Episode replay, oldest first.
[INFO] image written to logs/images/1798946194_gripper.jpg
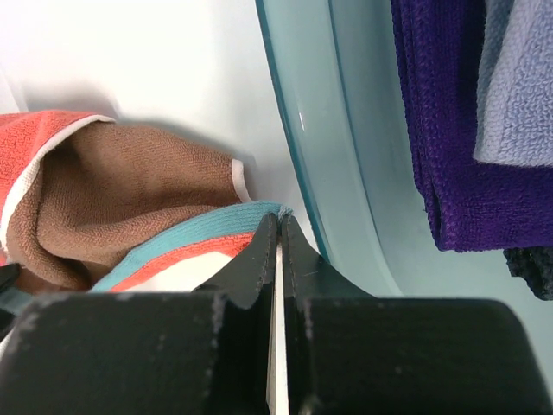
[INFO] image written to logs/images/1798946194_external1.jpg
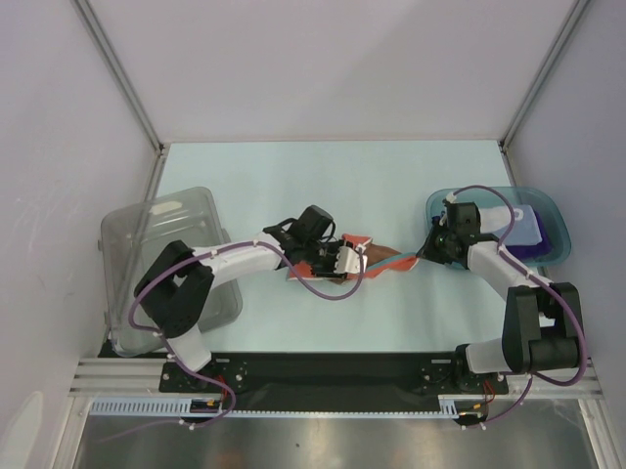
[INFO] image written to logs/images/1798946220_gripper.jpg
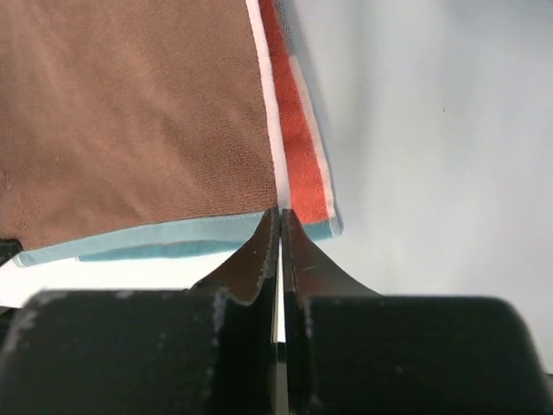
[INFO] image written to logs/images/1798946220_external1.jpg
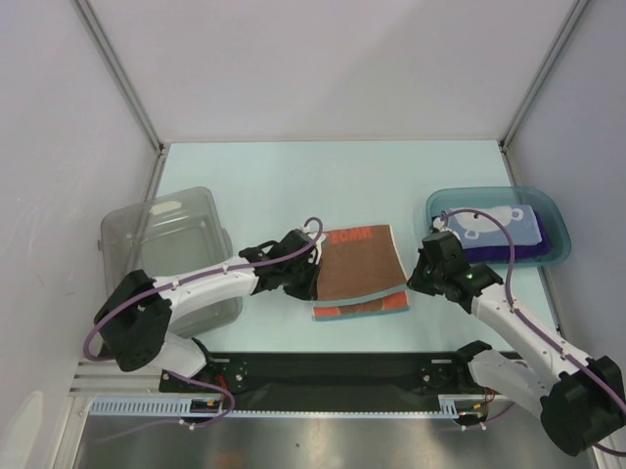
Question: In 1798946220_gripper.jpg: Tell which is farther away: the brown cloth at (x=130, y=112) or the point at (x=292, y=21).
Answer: The brown cloth at (x=130, y=112)

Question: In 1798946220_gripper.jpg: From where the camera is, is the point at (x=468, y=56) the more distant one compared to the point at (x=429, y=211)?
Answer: Nope

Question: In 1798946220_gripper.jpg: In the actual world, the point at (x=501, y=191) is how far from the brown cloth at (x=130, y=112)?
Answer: ~234 millimetres

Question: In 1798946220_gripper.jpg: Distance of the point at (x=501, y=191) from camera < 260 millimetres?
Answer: Yep

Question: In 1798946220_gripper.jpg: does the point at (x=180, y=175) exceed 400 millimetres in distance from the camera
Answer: Nope

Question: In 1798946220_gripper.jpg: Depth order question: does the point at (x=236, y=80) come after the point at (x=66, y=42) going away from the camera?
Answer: Nope

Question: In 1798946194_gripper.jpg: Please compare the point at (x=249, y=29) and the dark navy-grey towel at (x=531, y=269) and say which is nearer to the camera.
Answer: The dark navy-grey towel at (x=531, y=269)

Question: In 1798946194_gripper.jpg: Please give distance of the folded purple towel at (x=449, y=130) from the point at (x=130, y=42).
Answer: ~178 millimetres

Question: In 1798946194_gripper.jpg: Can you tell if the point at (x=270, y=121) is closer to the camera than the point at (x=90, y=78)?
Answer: Yep

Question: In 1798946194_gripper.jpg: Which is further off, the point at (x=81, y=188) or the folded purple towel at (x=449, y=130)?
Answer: The point at (x=81, y=188)

